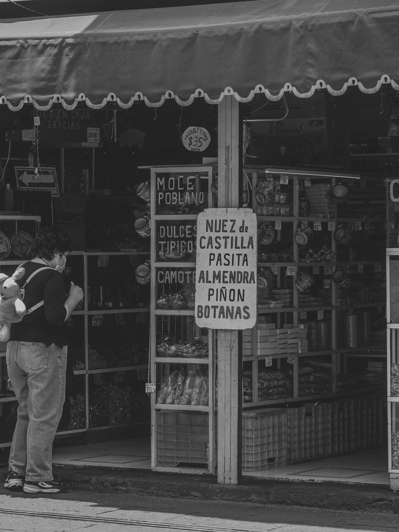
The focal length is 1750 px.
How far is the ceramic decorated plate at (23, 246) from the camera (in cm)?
1573.8
